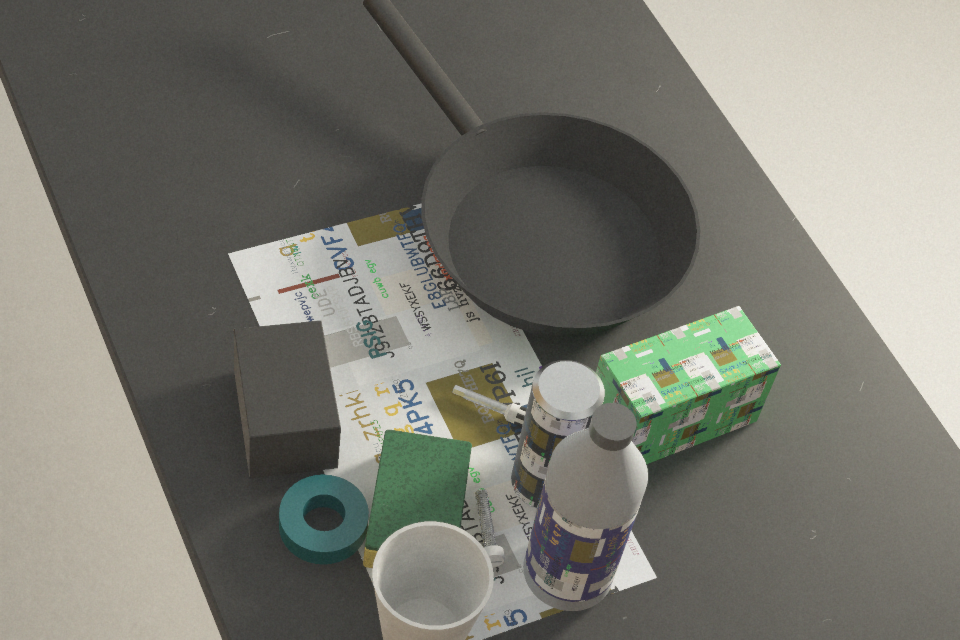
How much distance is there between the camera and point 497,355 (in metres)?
1.406

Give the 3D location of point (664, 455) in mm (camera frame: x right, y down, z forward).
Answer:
(148, 108, 1360)

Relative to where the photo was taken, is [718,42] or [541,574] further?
[718,42]

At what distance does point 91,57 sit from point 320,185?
0.842 ft

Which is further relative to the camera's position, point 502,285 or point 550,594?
point 502,285

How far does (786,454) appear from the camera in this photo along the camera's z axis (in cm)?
137.8

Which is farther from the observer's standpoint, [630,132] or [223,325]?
[630,132]

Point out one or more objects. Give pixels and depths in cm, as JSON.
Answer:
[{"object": "bolt", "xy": [488, 529], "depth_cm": 129.0}]

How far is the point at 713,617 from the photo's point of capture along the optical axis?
128.2 cm

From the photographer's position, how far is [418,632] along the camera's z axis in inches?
45.60

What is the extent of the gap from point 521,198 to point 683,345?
0.250m

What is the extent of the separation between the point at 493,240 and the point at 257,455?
0.313 meters

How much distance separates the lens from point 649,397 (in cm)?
129.7

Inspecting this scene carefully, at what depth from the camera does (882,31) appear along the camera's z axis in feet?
8.725

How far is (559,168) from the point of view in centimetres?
153.5

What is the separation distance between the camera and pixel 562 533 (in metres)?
1.192

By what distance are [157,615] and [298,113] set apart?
679 mm

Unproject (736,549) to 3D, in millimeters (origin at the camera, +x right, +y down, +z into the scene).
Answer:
(199, 178, 1320)
